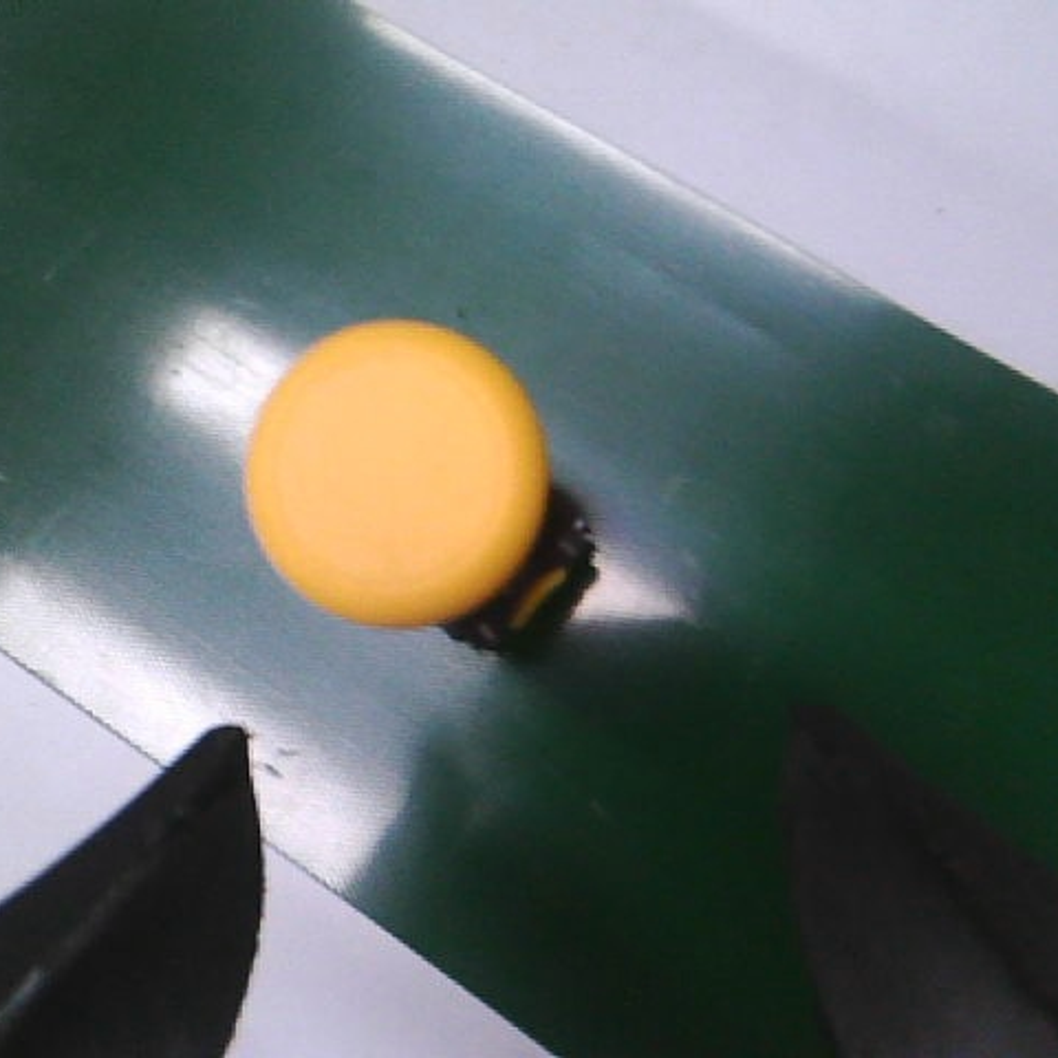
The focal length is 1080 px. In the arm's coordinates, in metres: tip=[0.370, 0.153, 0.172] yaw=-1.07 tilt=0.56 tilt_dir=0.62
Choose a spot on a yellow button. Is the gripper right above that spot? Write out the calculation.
Yellow button: pixel (397, 452)
Going straight down, the gripper lands at: (570, 769)
Offset right in the picture ≈ -0.016 m
Offset up in the picture ≈ 0.040 m
Picture right, in the arm's axes = (cos(yaw), sin(yaw)) = (cos(-1.07), sin(-1.07)) = (0.480, -0.877)
Picture up, in the arm's axes = (-sin(yaw), cos(yaw)) = (0.877, 0.480)
Move = offset right × picture right + offset up × picture up = -0.016 × (0.480, -0.877) + 0.040 × (0.877, 0.480) = (0.027, 0.033) m
New position = tip + move = (0.370, 0.153) + (0.027, 0.033) = (0.397, 0.186) m
Length of the move = √(0.027² + 0.033²) = 0.043 m
Lined up (within 0.02 m)? 0.043 ≥ 0.02, so no
